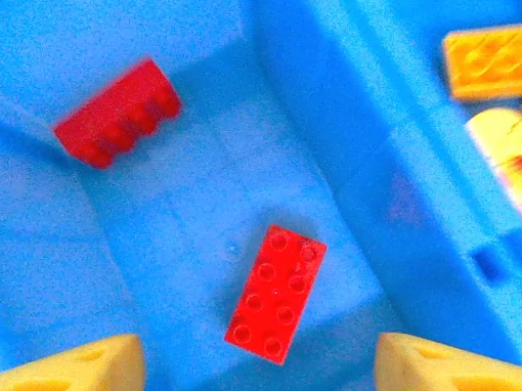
To come in line with the stationary gripper, must the yellow-orange lego at pixel (514, 59) move to the left? Format: JSON

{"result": true}

Horizontally in the photo, is the path from the red lego at pixel (264, 322) to the yellow-orange lego at pixel (514, 59) to the right or to the left? Format: JSON

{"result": "right"}

which vertical way in the frame should the gripper move to stay clear of the yellow-orange lego at pixel (514, 59)? Format: JSON

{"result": "down"}

With the red lego at pixel (264, 322) as the fixed target, is the yellow-orange lego at pixel (514, 59) moved down or up in the image? Format: JSON

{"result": "down"}

